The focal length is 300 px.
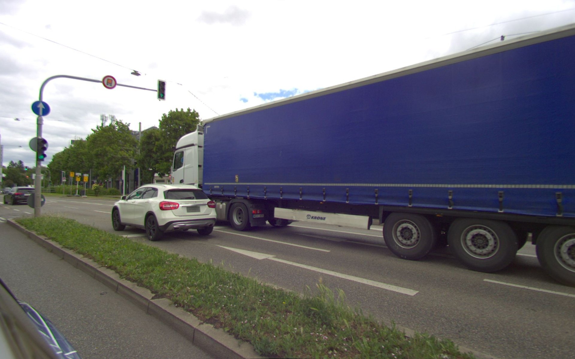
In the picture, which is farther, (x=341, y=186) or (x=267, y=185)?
(x=267, y=185)

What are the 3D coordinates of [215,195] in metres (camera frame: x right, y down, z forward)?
(-1.78, 0.43, 7.91)

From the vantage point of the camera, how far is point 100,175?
197 ft

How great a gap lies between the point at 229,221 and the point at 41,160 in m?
9.01

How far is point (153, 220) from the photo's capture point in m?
7.71

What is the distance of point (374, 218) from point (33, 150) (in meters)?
12.9

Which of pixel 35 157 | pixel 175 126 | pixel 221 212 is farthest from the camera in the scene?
pixel 175 126

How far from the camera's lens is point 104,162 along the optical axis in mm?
55487

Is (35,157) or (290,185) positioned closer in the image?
(290,185)

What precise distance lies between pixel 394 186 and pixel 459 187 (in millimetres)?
1205

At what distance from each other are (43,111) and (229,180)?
26.8 ft

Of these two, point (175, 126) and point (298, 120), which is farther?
point (175, 126)

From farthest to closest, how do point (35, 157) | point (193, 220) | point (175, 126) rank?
point (175, 126), point (35, 157), point (193, 220)

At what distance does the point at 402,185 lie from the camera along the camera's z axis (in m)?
6.24

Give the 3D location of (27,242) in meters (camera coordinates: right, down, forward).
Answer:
(-7.07, 1.72, 8.28)

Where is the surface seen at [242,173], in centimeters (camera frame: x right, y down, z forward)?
(-136, -16, 993)

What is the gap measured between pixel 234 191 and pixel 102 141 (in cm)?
5428

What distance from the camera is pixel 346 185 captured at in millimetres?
7157

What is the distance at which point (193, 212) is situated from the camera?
23.2 ft

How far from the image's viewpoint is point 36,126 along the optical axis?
38.3 feet

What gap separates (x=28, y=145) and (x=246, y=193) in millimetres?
9017

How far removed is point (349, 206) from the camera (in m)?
7.22

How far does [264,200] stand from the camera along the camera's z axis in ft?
29.6
